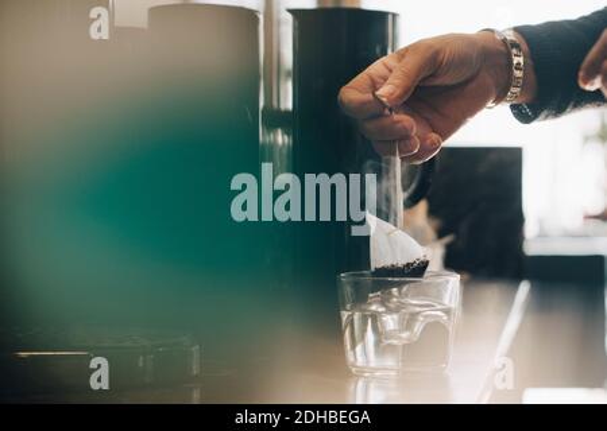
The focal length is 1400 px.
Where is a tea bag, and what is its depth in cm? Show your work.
Pixel: (394, 251)
Edges: (367, 222), (421, 276)
Apparent size = √((421 − 367)² + (276 − 222)²) = 76 px
Physical size ≈ 5.4 cm
Depth = focal length × physical size / apparent size = 1400 × 5.4 / 76 = 99.5 cm
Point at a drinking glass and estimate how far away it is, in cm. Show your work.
Pixel: (398, 321)
Edges: (343, 329), (457, 313)
Apparent size = √((457 − 343)² + (329 − 313)²) = 115 px
Physical size ≈ 8.1 cm
Depth = focal length × physical size / apparent size = 1400 × 8.1 / 115 = 98.6 cm
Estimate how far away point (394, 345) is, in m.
0.98
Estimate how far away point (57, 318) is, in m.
1.00
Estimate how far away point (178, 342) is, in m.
0.96
